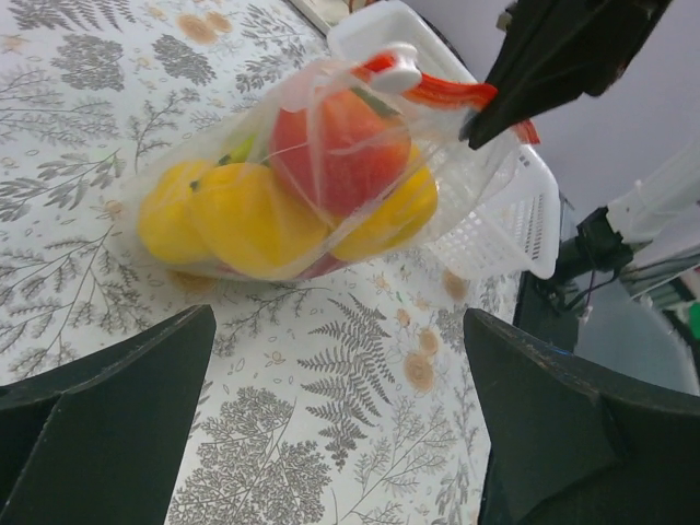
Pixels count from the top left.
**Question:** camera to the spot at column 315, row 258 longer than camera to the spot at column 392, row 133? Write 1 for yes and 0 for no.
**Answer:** 1

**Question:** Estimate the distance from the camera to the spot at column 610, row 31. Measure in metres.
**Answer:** Approx. 0.210m

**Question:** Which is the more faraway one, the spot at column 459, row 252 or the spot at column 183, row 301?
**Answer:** The spot at column 459, row 252

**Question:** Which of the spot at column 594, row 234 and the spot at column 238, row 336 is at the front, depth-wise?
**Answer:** The spot at column 238, row 336

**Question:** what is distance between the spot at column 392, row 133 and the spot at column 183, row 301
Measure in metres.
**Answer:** Approx. 0.199m

